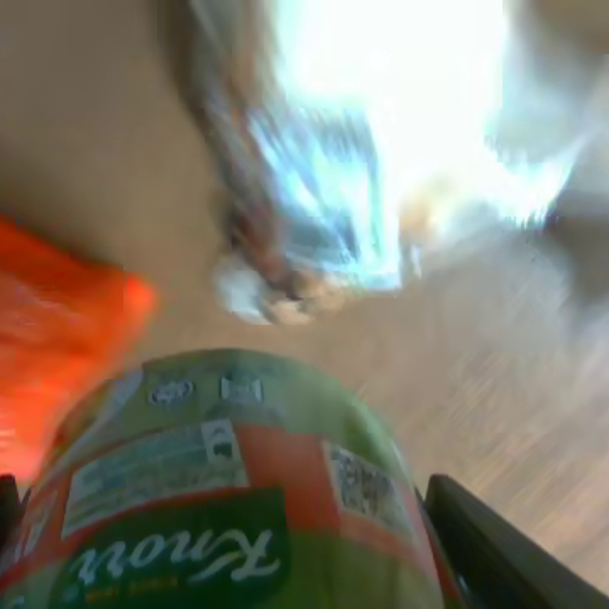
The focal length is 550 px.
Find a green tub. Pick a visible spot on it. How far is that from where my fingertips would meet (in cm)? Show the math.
Where the fingertips would meet: pixel (225, 504), depth: about 9.5 cm
Green tub: pixel (224, 491), depth: about 6.0 cm
Ahead = object depth - fingertip depth = 6.0 - 9.5 = -3.5 cm
Right of the fingertips: about 0.0 cm
Down from the fingertips: about -1.4 cm
Distance = sqrt(ahead^2 + right^2 + down^2) = sqrt((-3.5)^2 + 0.0^2 + (-1.4)^2) = 3.8 cm
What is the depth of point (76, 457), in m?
0.074
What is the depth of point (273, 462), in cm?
6.3
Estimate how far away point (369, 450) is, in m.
0.073
